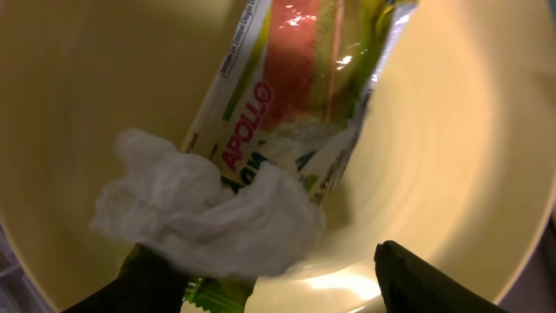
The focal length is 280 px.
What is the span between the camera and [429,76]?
112mm

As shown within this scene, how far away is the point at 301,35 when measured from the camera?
0.314ft

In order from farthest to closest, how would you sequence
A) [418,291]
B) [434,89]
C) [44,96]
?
[434,89] → [44,96] → [418,291]

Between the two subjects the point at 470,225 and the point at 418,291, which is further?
the point at 470,225

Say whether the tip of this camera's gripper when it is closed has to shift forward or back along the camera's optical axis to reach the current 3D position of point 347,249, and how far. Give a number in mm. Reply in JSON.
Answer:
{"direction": "forward", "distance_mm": 20}

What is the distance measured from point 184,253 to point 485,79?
0.126m

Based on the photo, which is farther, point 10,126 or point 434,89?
point 434,89

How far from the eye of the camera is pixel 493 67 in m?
0.108

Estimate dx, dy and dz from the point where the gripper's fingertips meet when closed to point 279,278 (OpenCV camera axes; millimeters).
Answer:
(1, 15, 18)

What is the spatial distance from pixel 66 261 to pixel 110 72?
0.063 meters

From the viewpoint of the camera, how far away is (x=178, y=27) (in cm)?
10.0

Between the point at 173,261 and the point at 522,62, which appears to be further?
the point at 522,62

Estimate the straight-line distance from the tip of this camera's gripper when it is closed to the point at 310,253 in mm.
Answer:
24

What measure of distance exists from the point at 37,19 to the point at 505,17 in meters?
0.152

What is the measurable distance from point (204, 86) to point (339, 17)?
0.053m

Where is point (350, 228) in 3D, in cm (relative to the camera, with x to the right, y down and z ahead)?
(2.9, 2.9, 11.5)

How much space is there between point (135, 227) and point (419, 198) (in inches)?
4.15

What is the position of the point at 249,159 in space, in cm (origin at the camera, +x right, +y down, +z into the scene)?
(-1.0, 0.1, 9.6)

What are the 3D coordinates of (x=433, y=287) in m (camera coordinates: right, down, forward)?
(0.036, 0.030, 0.065)

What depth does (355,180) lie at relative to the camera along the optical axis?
11.4cm

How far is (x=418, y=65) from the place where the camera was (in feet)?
0.367

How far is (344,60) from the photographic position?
0.098m

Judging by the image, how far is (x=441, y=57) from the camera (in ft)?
0.366

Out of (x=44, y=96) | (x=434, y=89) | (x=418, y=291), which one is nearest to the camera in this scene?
(x=418, y=291)

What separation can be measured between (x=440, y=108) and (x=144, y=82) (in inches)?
4.49

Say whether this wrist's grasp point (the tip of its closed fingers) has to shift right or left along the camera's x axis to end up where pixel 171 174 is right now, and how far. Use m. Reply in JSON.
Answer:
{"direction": "left", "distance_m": 0.030}

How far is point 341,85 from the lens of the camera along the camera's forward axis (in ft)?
0.325
